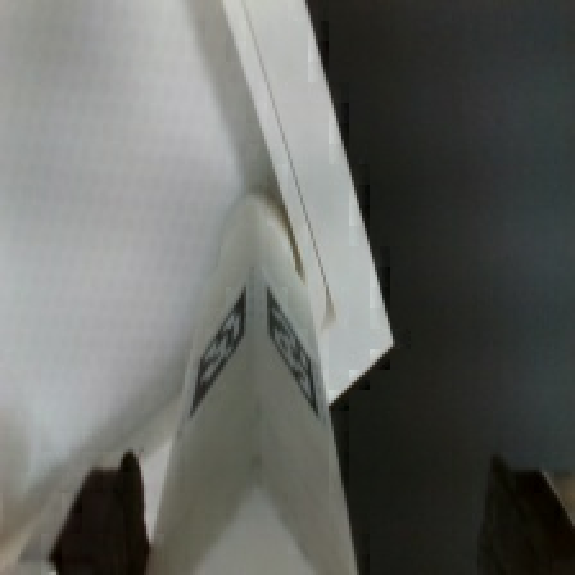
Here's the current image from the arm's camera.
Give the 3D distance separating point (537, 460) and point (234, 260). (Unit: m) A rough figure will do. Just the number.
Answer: 0.21
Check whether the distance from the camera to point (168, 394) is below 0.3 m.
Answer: yep
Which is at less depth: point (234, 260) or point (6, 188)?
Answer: point (234, 260)
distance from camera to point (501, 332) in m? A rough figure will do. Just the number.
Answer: 0.23
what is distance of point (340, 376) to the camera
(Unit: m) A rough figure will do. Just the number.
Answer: 0.19
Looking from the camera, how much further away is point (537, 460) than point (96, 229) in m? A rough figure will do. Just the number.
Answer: 0.05
